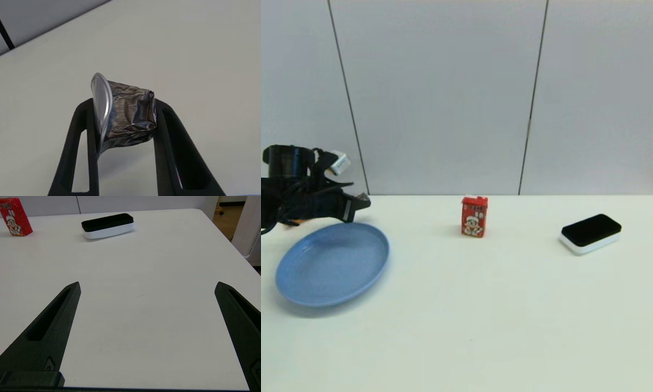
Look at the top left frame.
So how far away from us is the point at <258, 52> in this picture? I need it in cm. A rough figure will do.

21 centimeters

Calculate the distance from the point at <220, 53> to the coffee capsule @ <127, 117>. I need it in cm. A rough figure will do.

13 centimeters

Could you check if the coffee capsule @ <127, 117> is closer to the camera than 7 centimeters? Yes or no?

no

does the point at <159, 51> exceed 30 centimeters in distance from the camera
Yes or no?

no

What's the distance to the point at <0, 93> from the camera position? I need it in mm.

179 millimeters

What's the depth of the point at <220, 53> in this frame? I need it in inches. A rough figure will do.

8 inches

